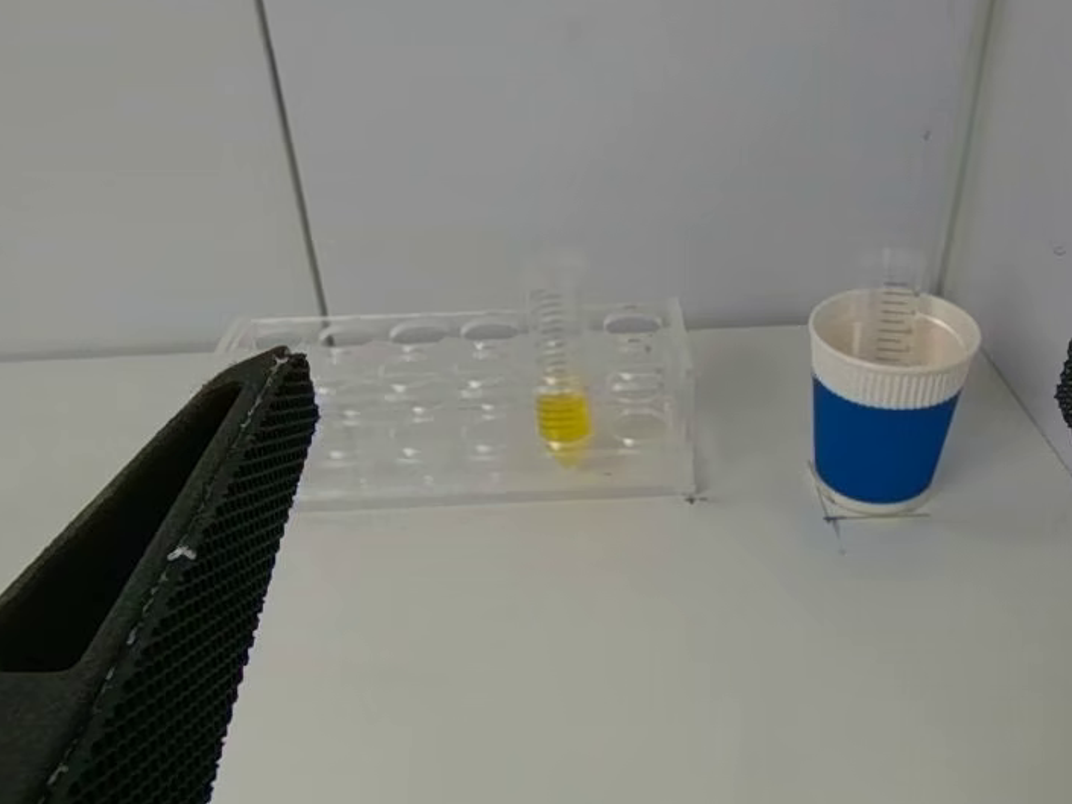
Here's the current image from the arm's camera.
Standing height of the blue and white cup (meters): 0.090
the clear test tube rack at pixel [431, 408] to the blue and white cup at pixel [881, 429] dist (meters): 0.228
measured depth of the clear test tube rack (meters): 0.518
